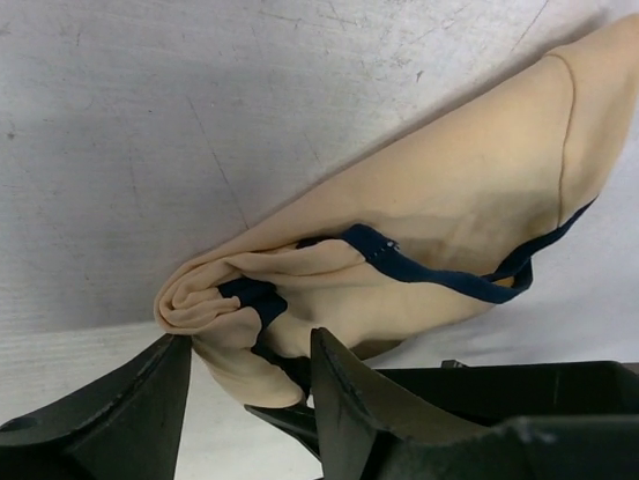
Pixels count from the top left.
the small tan soft-cloth underwear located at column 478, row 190 separation from fingertips = 0.088 metres
